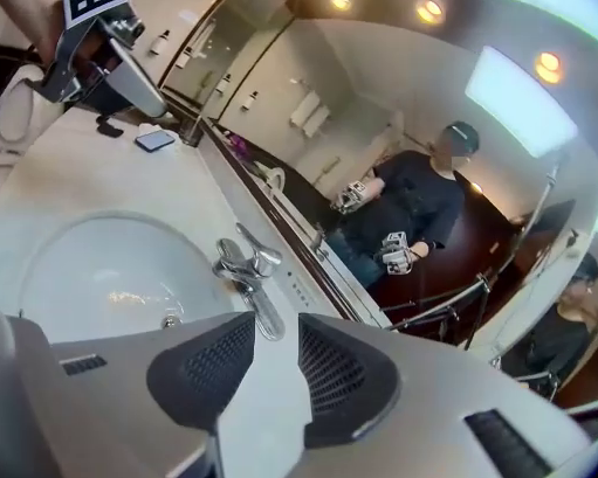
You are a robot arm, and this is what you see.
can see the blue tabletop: No.
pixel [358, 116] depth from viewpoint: 1665 mm.
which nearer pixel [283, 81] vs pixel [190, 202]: Pixel [190, 202].
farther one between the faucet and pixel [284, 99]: Pixel [284, 99].
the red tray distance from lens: Not in the image.
